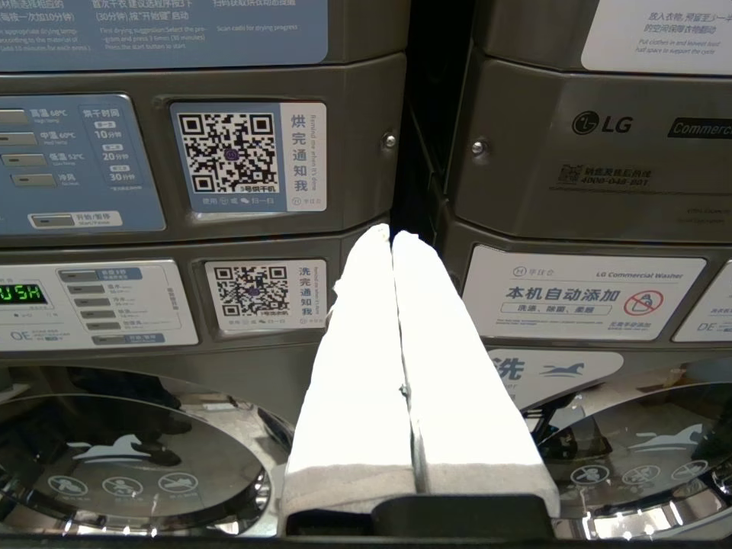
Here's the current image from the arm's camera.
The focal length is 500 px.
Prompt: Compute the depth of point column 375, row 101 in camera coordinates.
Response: Maybe 33.1 cm.

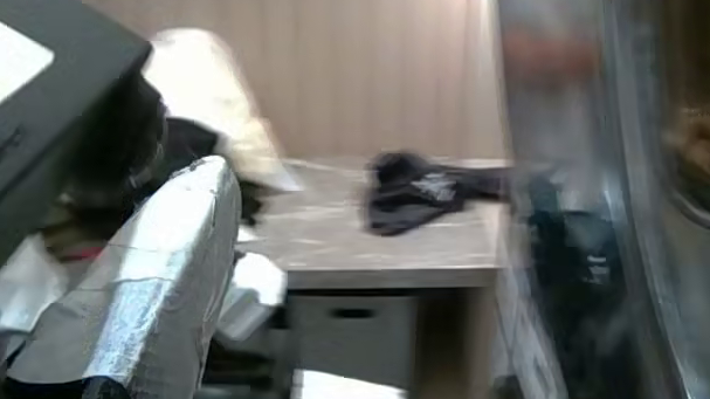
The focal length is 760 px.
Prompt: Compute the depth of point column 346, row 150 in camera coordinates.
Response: Maybe 169.4 cm.

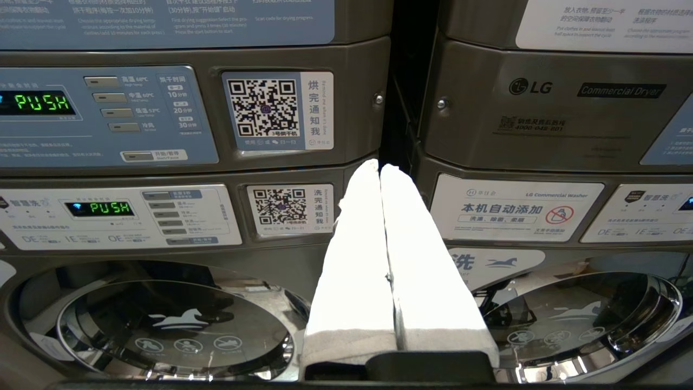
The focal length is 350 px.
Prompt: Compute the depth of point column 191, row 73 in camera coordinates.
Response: Maybe 30.1 cm.

